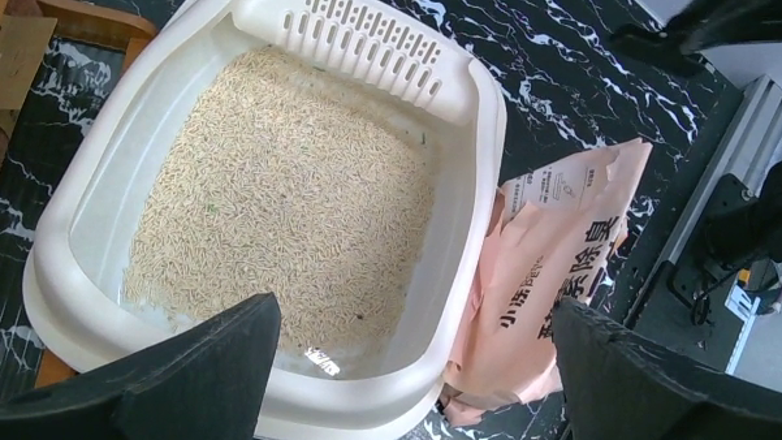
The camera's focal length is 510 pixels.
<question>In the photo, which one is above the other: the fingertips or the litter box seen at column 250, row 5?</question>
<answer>the litter box seen at column 250, row 5</answer>
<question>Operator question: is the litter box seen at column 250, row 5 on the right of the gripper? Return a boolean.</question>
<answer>false</answer>
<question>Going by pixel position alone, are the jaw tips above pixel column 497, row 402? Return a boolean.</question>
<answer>true</answer>
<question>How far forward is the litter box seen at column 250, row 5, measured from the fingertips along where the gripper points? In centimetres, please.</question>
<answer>31.6 centimetres</answer>
